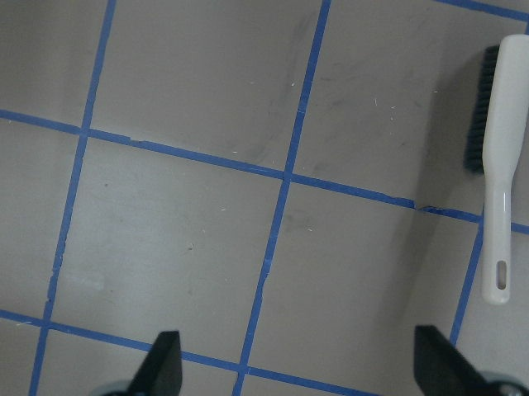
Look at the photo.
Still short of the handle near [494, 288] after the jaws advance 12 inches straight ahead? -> nope
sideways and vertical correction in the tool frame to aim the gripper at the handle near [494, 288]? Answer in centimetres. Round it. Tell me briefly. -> Move 20 centimetres to the right and 5 centimetres down.
